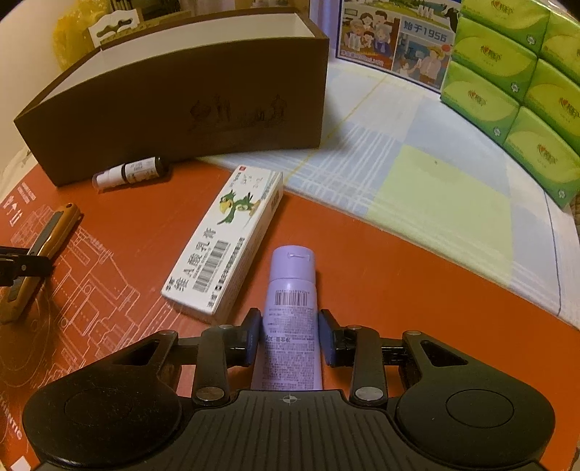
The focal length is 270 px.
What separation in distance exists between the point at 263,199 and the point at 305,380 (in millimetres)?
128

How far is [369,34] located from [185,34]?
315 millimetres

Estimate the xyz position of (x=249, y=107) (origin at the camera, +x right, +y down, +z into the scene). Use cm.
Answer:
(-3.5, -12.7, 21.5)

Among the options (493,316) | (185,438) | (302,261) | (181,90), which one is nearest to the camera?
(185,438)

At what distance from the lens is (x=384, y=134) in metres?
0.284

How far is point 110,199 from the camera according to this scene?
23.3 cm

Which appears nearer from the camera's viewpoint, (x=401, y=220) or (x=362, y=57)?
(x=401, y=220)

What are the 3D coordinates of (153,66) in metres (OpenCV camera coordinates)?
(-0.110, -0.150, 0.162)

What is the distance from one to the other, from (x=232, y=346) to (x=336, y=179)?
0.614 ft

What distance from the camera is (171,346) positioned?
80 mm

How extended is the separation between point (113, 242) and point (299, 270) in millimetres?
172

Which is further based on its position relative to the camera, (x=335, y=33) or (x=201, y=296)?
(x=335, y=33)

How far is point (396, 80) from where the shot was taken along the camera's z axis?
0.383m

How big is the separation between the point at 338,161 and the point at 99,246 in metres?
0.239

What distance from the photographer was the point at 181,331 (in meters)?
0.165

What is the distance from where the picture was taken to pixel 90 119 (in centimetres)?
18.6

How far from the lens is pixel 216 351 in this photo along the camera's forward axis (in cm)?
8.0

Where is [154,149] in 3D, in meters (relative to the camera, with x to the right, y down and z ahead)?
(-0.136, -0.103, 0.236)

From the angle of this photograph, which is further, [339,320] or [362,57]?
[362,57]

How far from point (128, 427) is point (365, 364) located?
0.213 feet

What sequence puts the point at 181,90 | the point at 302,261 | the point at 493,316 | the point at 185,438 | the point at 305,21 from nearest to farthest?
the point at 185,438 < the point at 302,261 < the point at 493,316 < the point at 181,90 < the point at 305,21

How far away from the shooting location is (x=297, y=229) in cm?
21.1

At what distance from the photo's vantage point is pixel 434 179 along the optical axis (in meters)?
0.245
